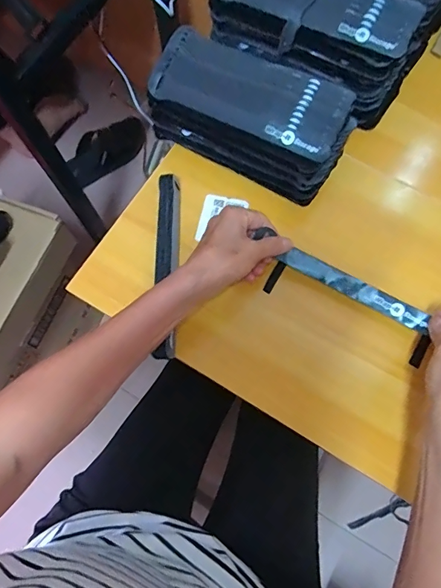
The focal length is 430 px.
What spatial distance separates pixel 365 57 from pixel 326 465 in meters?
0.71

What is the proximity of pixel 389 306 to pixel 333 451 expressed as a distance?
148 millimetres

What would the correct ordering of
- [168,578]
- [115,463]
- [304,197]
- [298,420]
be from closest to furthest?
[168,578]
[298,420]
[304,197]
[115,463]

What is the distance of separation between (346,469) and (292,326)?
1.725 feet

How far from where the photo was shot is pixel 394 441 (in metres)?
0.39

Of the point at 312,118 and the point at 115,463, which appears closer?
the point at 312,118

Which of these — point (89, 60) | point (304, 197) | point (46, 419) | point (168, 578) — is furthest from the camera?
point (89, 60)

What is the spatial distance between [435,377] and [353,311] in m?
0.12

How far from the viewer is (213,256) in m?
0.36

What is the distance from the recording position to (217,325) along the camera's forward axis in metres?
0.44

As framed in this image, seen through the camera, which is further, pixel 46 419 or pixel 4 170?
pixel 4 170

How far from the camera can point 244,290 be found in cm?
44.4

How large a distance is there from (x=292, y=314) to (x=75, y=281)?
23.5 cm

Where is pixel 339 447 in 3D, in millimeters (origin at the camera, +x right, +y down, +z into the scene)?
(110, 142, 394)

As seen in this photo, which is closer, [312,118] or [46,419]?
[46,419]

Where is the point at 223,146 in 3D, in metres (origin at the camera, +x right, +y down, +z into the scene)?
(0.004, -0.163, 0.469)

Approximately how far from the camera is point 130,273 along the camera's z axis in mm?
496

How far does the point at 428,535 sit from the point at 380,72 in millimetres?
409

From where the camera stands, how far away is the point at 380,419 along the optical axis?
393 millimetres

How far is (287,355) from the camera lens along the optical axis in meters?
0.43

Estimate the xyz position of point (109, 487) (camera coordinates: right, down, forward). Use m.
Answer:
(-0.131, 0.228, 0.501)

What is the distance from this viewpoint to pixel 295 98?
1.379 ft

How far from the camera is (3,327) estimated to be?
60.0cm
